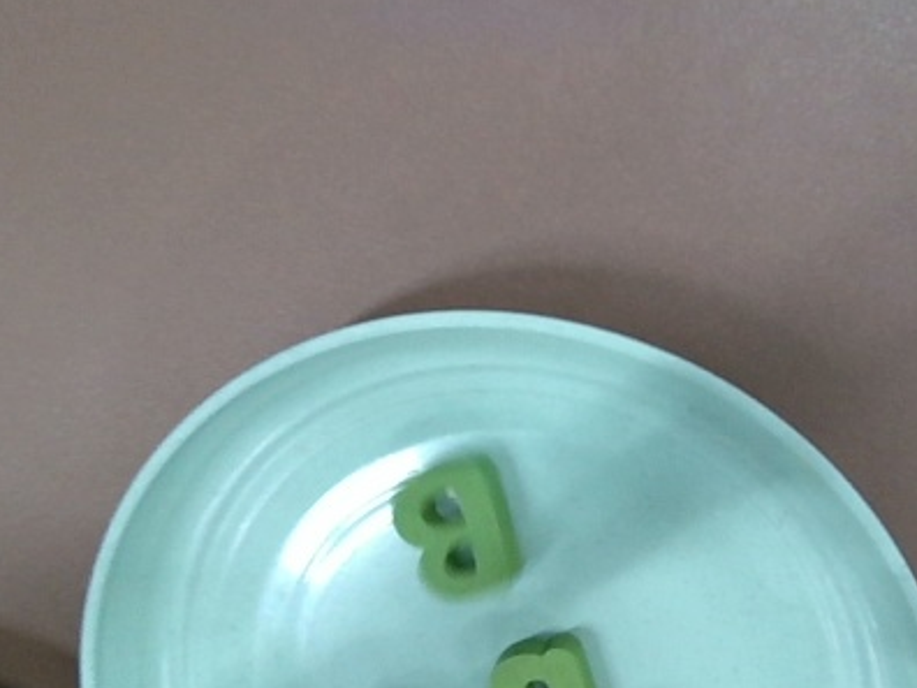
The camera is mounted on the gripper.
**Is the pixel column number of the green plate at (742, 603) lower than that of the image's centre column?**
no

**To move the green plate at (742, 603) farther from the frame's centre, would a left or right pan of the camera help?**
left

